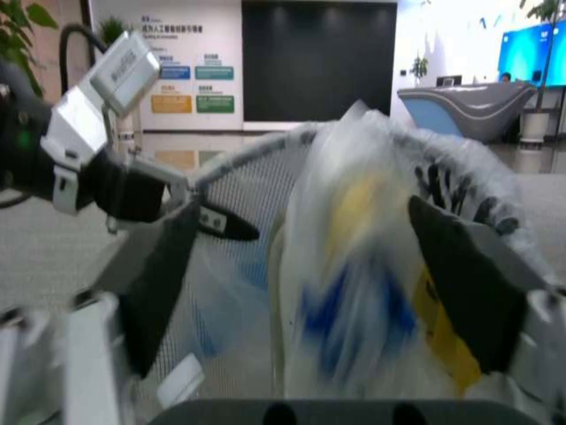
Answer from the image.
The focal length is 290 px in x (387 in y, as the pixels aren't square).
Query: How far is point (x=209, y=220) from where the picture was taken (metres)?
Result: 0.219
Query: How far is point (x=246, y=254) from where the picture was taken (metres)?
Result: 0.231
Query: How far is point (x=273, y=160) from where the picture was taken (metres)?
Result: 0.213
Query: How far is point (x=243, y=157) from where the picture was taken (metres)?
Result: 0.214
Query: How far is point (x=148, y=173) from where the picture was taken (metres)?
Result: 0.194
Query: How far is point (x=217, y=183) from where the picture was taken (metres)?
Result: 0.215
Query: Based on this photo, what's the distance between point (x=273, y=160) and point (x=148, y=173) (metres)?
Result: 0.087
